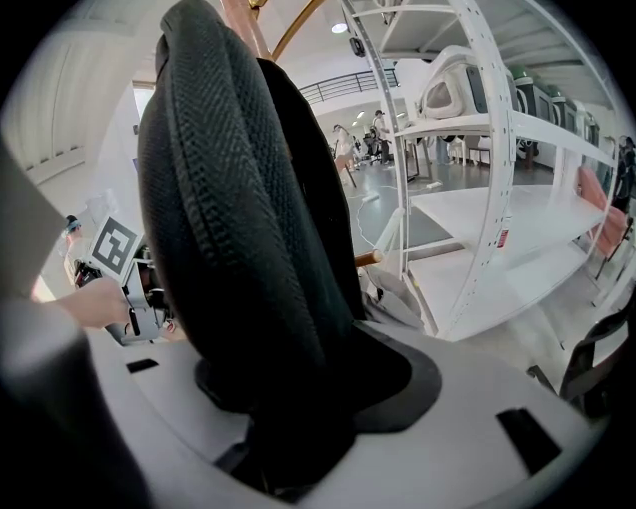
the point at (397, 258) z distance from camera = 1019 millimetres.
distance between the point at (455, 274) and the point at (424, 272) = 217 millimetres.
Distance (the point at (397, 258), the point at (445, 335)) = 610 millimetres.
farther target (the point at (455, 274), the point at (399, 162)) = The point at (455, 274).
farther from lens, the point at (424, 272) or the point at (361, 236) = The point at (361, 236).
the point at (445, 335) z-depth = 507 millimetres.
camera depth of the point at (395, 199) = 1738 millimetres.
